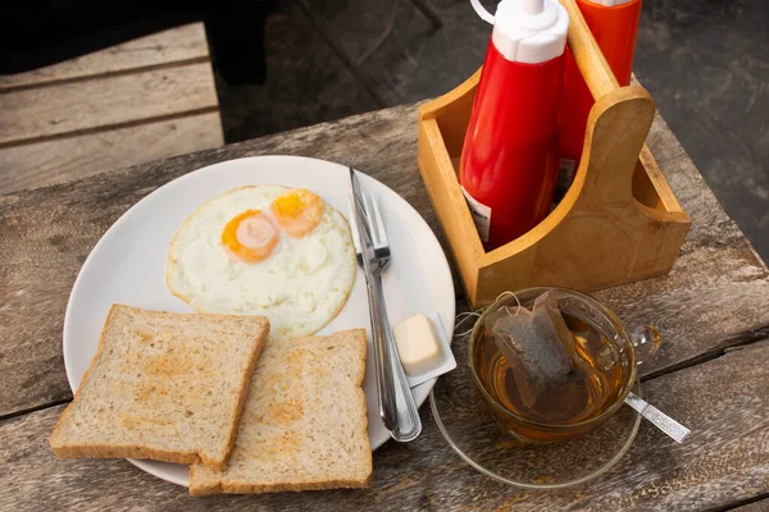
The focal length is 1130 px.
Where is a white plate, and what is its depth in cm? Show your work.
Position in the image: (168, 210)
Endpoints: (80, 275), (445, 256)
Span in the image = √((445 − 80)² + (275 − 256)²) = 365 px
Real span ≈ 26.1 cm
Distance from the camera = focal length × real span ÷ span in the image = 1130 × 26.1 ÷ 365 = 80.8 cm
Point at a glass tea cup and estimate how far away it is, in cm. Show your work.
Position in the image: (596, 353)
Endpoints: (476, 387), (658, 346)
Span in the image = √((658 − 476)² + (387 − 346)²) = 187 px
Real span ≈ 11.8 cm
Distance from the camera = focal length × real span ÷ span in the image = 1130 × 11.8 ÷ 187 = 71.3 cm
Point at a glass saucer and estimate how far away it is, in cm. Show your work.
Position in the image: (512, 451)
Endpoints: (432, 410), (614, 461)
Span in the image = √((614 − 432)² + (461 − 410)²) = 189 px
Real span ≈ 12.0 cm
Distance from the camera = focal length × real span ÷ span in the image = 1130 × 12.0 ÷ 189 = 71.7 cm
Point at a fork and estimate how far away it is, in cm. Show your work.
Position in the image: (381, 323)
Endpoints: (363, 192), (406, 440)
Span in the image = √((406 − 363)² + (440 − 192)²) = 252 px
Real span ≈ 16.5 cm
Distance from the camera = focal length × real span ÷ span in the image = 1130 × 16.5 ÷ 252 = 74.0 cm
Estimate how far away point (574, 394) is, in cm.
70.2
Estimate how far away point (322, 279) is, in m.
0.804
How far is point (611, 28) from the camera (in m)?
0.740
